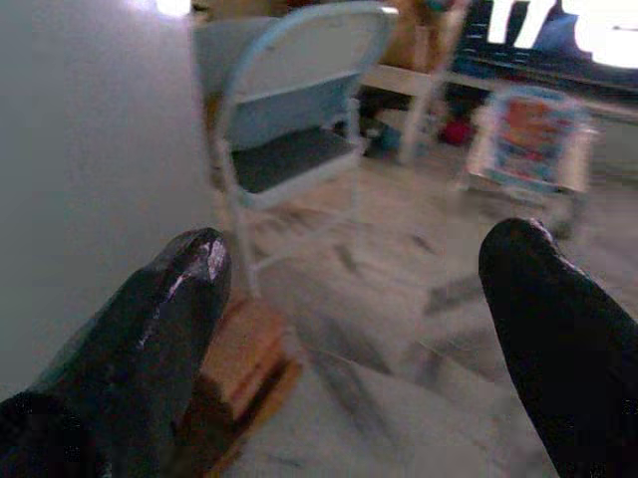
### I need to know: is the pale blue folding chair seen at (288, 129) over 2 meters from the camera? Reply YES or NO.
NO

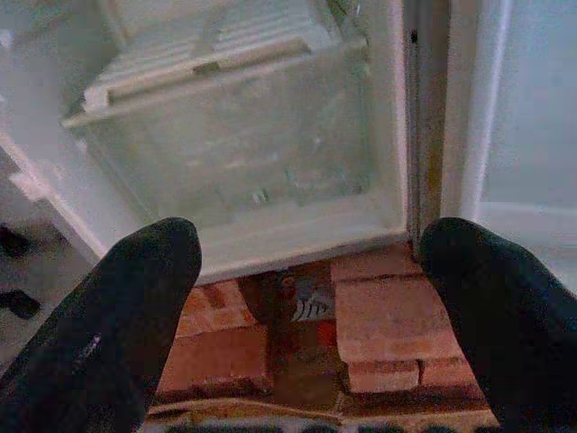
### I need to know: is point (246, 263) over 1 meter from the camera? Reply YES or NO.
NO

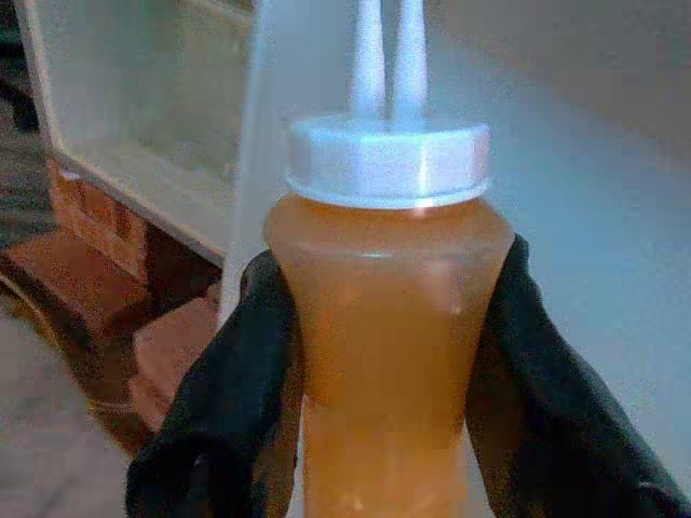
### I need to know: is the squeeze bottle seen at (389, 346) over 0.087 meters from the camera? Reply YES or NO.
NO

